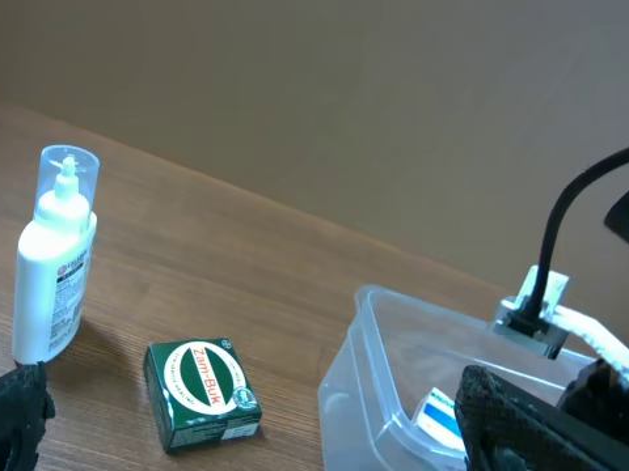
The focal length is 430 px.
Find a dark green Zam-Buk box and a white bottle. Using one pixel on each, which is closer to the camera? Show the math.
Dark green Zam-Buk box: at (206, 406), depth ~ 25.9 cm
White bottle: at (58, 236), depth ~ 22.9 cm
Depths: 22.9 < 25.9
Closer to the camera: white bottle
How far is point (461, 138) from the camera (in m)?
0.560
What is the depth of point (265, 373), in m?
0.335
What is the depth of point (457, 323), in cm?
31.4
